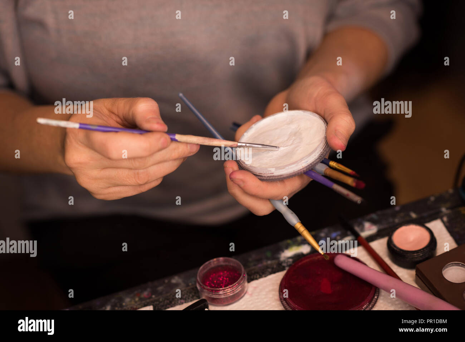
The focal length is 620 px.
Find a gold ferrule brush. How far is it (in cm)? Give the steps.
Location: (309, 238)
Edges: (296, 223), (328, 259)
Size in pixels = √((328 - 296)² + (259 - 223)²) = 48 px
Physical size ≈ 3.5 cm
Depth = focal length × physical size / size in pixels = 620 × 3.5 / 48 = 45.2 cm
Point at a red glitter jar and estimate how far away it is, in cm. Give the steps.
Location: (221, 281)
Edges: (197, 286), (246, 276)
Size in pixels = √((246 - 197)² + (286 - 276)²) = 50 px
Physical size ≈ 4.0 cm
Depth = focal length × physical size / size in pixels = 620 × 4.0 / 50 = 49.6 cm
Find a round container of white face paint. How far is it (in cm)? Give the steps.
Location: (290, 142)
Edges: (239, 163), (325, 128)
Size in pixels = √((325 - 239)² + (163 - 128)²) = 93 px
Physical size ≈ 7.7 cm
Depth = focal length × physical size / size in pixels = 620 × 7.7 / 93 = 51.3 cm
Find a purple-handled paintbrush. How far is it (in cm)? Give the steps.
Location: (171, 136)
Edges: (37, 121), (277, 147)
Size in pixels = √((277 - 37)² + (147 - 121)²) = 241 px
Physical size ≈ 17.9 cm
Depth = focal length × physical size / size in pixels = 620 × 17.9 / 241 = 46.0 cm
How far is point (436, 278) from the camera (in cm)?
44.3
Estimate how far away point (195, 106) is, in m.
0.685
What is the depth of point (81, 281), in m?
0.638
